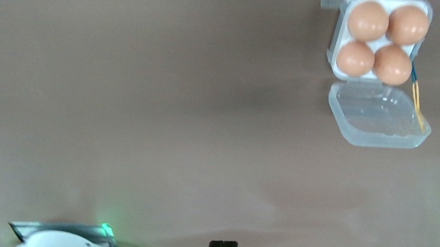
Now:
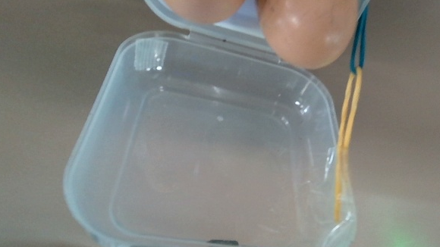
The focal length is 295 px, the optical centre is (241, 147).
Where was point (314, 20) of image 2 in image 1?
[396, 68]
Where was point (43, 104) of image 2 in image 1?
[257, 129]
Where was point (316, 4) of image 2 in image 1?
[396, 63]
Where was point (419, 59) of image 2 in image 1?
[436, 74]
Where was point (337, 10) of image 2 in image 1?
[403, 64]
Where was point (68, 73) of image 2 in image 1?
[274, 111]
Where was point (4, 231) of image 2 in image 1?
[196, 227]
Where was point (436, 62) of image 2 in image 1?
out of view
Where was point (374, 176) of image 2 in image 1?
[428, 143]
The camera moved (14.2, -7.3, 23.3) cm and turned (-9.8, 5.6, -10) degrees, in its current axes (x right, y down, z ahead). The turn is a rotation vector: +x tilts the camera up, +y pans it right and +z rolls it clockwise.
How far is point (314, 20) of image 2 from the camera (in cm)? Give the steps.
In image 1: (396, 68)
Lens distortion: small
With the camera's turn undone = (396, 68) rotated by (9.8, -5.6, 10) degrees = (384, 43)
Parallax in x = 384 − 314 = 70 px
Pixels from centre = 384 − 241 = 143 px
Depth = (focal length × move right − pixels from centre × move ahead) / parallax = (295 × 14.2 − 143 × 23.3) / 70 = (4189 − 3331.9) / 70 = 857.1 / 70 = 12.2 cm
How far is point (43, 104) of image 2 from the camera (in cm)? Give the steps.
In image 1: (257, 129)
Lens distortion: small
With the camera's turn undone = (257, 129) rotated by (9.8, -5.6, 10) degrees = (236, 78)
Parallax in x = 236 − 43 = 193 px
Pixels from centre = 236 − 241 = -5 px
Depth = (focal length × move right − pixels from centre × move ahead) / parallax = (295 × 14.2 − (-5) × 23.3) / 193 = (4189 − (-116.5)) / 193 = 4305.5 / 193 = 22.3 cm
